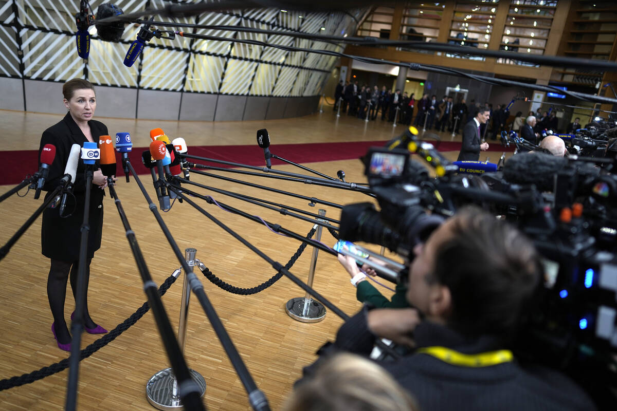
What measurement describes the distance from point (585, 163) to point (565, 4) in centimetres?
1945

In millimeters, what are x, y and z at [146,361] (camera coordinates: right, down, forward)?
(-1051, 1014, 2896)

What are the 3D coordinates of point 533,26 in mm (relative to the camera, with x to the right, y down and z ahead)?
(9585, -7618, 19016)

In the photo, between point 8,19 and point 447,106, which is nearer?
point 8,19

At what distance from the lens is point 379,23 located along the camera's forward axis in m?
22.1

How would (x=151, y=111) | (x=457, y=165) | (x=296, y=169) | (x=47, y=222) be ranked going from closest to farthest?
(x=457, y=165)
(x=47, y=222)
(x=296, y=169)
(x=151, y=111)

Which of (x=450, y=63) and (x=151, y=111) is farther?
(x=450, y=63)

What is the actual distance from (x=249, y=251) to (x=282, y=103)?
39.0ft

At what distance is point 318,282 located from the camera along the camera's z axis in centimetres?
431

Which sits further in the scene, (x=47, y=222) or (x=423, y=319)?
(x=47, y=222)

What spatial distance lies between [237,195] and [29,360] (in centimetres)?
181

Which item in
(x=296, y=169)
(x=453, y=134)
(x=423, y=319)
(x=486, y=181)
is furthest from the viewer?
(x=453, y=134)

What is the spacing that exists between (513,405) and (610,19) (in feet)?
73.1

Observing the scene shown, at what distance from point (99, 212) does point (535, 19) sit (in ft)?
69.1

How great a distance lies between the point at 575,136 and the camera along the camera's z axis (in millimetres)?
5512

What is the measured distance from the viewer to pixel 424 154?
1159 millimetres

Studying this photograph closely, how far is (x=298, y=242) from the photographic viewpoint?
5.29m

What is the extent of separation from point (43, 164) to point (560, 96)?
8.78 feet

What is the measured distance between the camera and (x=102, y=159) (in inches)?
99.3

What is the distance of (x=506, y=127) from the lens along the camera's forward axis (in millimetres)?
19797

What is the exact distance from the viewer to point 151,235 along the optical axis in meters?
4.76

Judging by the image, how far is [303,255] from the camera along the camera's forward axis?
4.96m

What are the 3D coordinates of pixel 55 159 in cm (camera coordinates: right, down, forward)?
(-149, -27, 262)
